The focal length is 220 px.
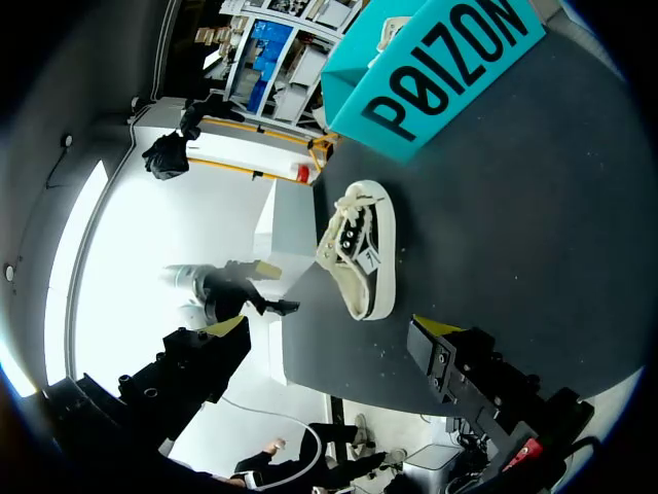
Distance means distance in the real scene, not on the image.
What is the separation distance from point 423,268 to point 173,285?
51.4 cm

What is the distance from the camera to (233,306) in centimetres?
37.8

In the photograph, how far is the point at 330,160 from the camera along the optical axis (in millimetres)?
669

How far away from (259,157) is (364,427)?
2783 mm

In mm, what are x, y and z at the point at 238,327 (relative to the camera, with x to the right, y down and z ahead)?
(-45, 41, 94)

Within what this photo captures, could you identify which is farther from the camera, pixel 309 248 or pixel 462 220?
pixel 309 248

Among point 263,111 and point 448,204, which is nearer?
point 448,204

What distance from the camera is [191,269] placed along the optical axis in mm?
403

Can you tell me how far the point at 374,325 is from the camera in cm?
36.7

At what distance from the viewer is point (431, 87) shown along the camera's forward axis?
0.706ft

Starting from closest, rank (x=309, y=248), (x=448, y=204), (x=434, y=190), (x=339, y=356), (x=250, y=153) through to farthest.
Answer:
(x=448, y=204) → (x=434, y=190) → (x=339, y=356) → (x=309, y=248) → (x=250, y=153)

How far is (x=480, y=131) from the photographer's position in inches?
8.52

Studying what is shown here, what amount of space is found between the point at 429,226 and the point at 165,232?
6.569 feet

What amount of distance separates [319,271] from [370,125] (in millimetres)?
425

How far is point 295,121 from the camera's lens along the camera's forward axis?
214.1cm

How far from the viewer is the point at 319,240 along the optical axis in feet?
2.127

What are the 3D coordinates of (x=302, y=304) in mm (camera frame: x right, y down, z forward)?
(-90, 193, 683)

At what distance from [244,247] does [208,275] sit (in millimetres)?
1510

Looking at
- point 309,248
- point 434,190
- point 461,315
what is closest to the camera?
point 461,315

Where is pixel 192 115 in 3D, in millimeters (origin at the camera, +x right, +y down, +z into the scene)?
(-1287, -1201, 1461)

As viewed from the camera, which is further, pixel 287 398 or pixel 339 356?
pixel 287 398

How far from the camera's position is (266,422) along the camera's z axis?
1.240 m

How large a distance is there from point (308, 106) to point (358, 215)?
2571 mm
